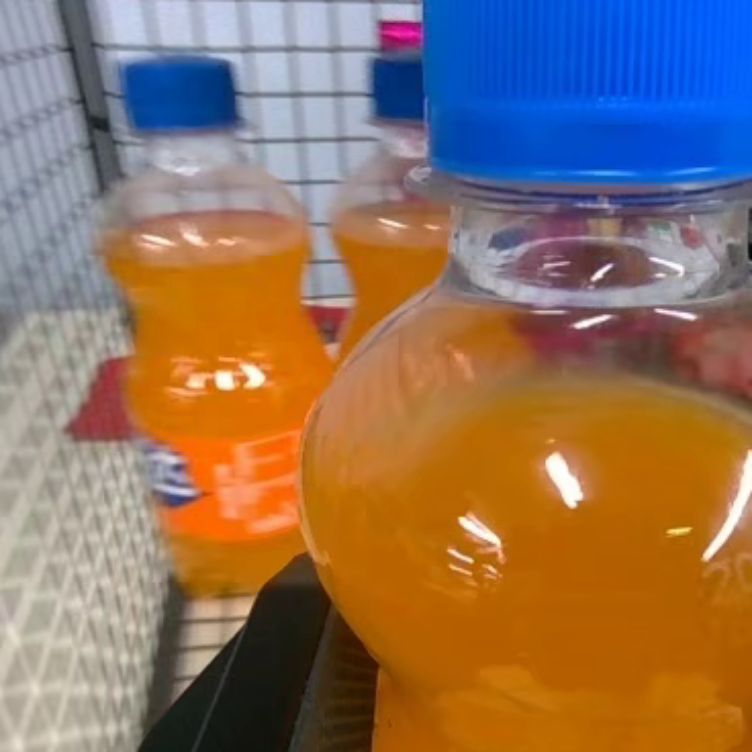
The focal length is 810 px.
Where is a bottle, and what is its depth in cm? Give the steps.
Pixel: (203, 238)
Edge pixels: (136, 334), (301, 307)
Size in the image = sqrt((301 - 136)^2 + (334 - 307)^2) = 167 px
True size ≈ 4.8 cm
Depth = focal length * true size / size in the image = 810 * 4.8 / 167 = 23.3 cm
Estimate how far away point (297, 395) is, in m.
0.244
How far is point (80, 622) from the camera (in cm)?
27.3
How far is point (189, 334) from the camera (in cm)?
22.9
